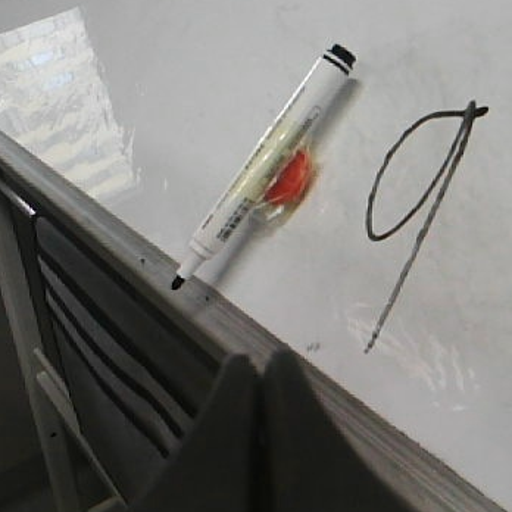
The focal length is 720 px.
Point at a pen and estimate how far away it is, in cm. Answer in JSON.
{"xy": [327, 77], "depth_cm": 33.1}
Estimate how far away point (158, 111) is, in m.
0.461
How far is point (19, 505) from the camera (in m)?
1.322
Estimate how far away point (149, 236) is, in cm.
41.9
